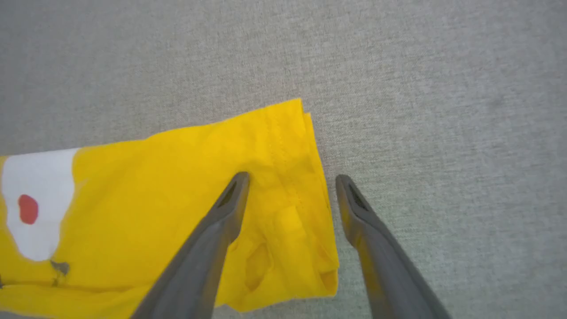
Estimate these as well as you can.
Q: What's the camera depth reading for the surface at <321, 128>? (in millimeters)
A: 113
Q: Of the surface at <168, 102> and the surface at <491, 80>, which lies nearer to the camera?
A: surface at <491, 80>
Q: Depth reading at the surface at <278, 37>? (in millimeters)
A: 128
Q: Estimate the distance between the camera and the surface at <502, 265>. (in millimeters)
A: 91
